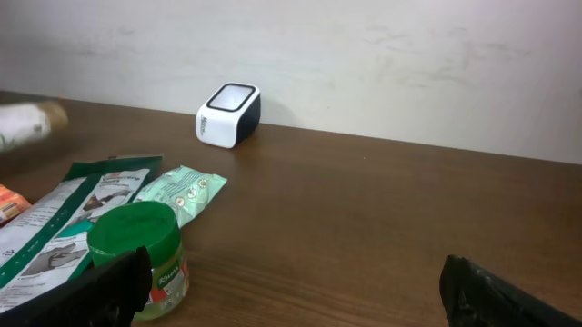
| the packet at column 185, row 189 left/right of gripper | Left |
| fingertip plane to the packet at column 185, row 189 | 23.5 cm |
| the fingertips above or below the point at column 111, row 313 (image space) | Above |
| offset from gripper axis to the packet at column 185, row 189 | Left: 12.5 cm, down: 10.5 cm |
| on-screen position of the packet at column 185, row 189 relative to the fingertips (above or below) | Above |
